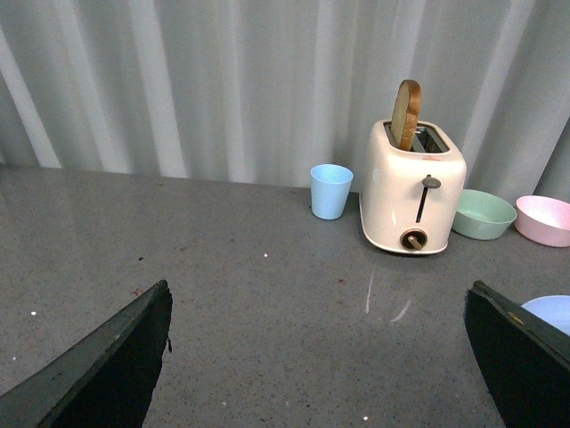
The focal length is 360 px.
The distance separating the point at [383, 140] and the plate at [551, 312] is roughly 13 in.
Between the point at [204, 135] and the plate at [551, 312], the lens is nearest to the plate at [551, 312].
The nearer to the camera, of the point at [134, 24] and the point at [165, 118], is the point at [134, 24].
